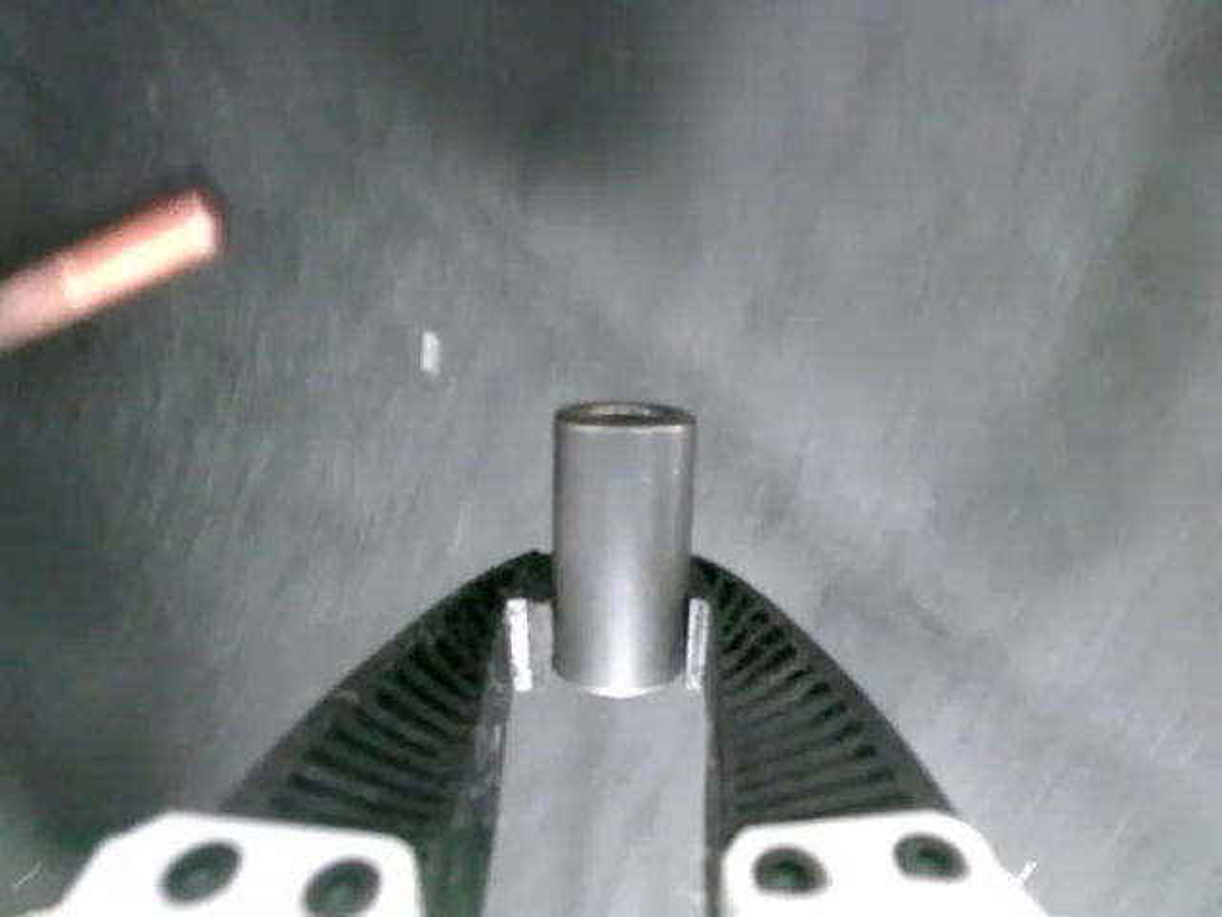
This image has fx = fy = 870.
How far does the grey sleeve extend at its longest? Approx. 0.042 m.
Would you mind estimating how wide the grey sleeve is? Approx. 0.020 m.
